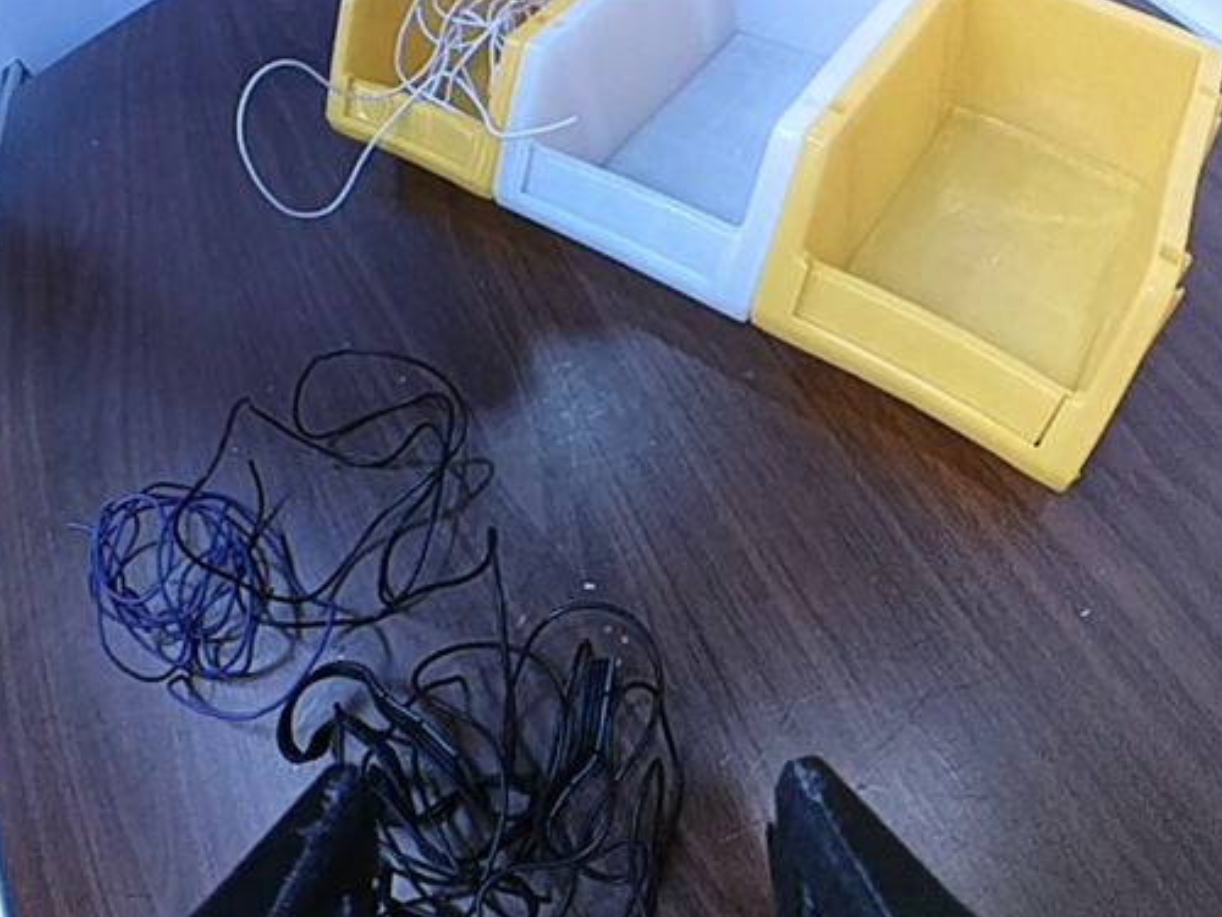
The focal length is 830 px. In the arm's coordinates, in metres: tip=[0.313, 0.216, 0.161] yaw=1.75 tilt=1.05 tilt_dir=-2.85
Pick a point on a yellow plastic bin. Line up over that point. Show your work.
Yellow plastic bin: pixel (981, 233)
Spot straight below the gripper: (678, 850)
Offset right in the image ~ 0.141 m
Offset up in the image ~ 0.207 m
Image right, in the arm's axes = (cos(yaw), sin(yaw)) = (cos(1.75), sin(1.75)) = (-0.178, 0.984)
Image up, in the arm's axes = (-sin(yaw), cos(yaw)) = (-0.984, -0.178)
Move = offset right * image right + offset up * image up = 0.141 * (-0.178, 0.984) + 0.207 * (-0.984, -0.178) = (-0.229, 0.102) m
Goal = tip + move = (0.313, 0.216) + (-0.229, 0.102) = (0.084, 0.318) m
Length of the move = sqrt((-0.229)**2 + 0.102**2) = 0.251 m
Lined up to begin with (within 0.02 m)? 0.251 >= 0.02, so no
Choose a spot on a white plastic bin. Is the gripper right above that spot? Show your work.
White plastic bin: pixel (705, 57)
Spot straight below the gripper: (678, 850)
Offset right in the image ~ 0.045 m
Offset up in the image ~ 0.338 m
Image right, in the arm's axes = (cos(yaw), sin(yaw)) = (cos(1.75), sin(1.75)) = (-0.178, 0.984)
Image up, in the arm's axes = (-sin(yaw), cos(yaw)) = (-0.984, -0.178)
Move = offset right * image right + offset up * image up = 0.045 * (-0.178, 0.984) + 0.338 * (-0.984, -0.178) = (-0.341, -0.016) m
Goal = tip + move = (0.313, 0.216) + (-0.341, -0.016) = (-0.028, 0.200) m
Length of the move = sqrt((-0.341)**2 + (-0.016)**2) = 0.341 m
Lined up (within 0.02 m)? 0.341 >= 0.02, so no
